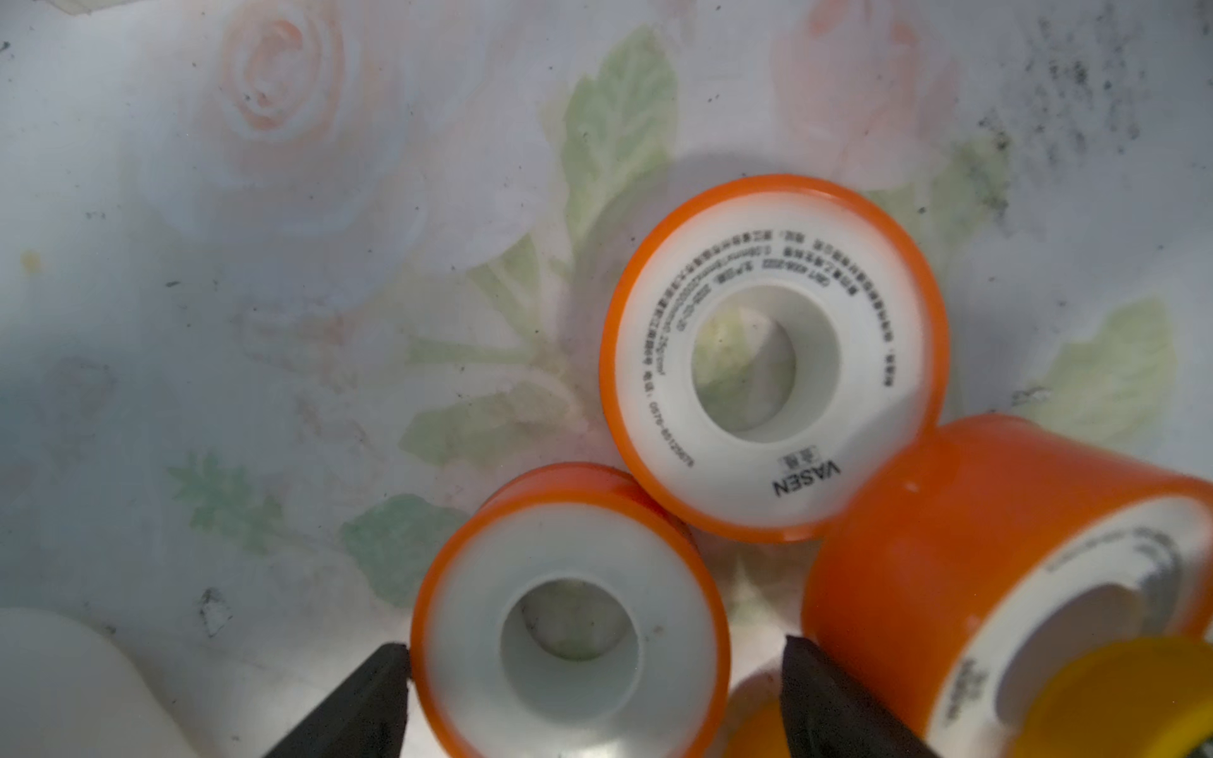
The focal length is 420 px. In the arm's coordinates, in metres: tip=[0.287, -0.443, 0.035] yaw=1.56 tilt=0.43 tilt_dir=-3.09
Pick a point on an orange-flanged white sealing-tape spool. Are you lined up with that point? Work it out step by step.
Orange-flanged white sealing-tape spool: pixel (572, 537)
Spot straight below the gripper: (595, 604)
Gap right in the picture ≈ -0.004 m
Gap up in the picture ≈ 0.024 m
Picture right, in the arm's axes = (cos(yaw), sin(yaw)) = (cos(1.56), sin(1.56)) = (0.011, 1.000)
Picture up, in the arm's axes = (-sin(yaw), cos(yaw)) = (-1.000, 0.011)
Move = gap right × picture right + gap up × picture up = -0.004 × (0.011, 1.000) + 0.024 × (-1.000, 0.011) = (-0.024, -0.004) m
Target = tip + move = (0.287, -0.443) + (-0.024, -0.004) = (0.263, -0.447) m
Distance to move = √((-0.024)² + (-0.004)²) = 0.024 m
Lined up (within 0.02 m)? 0.024 ≥ 0.02, so no
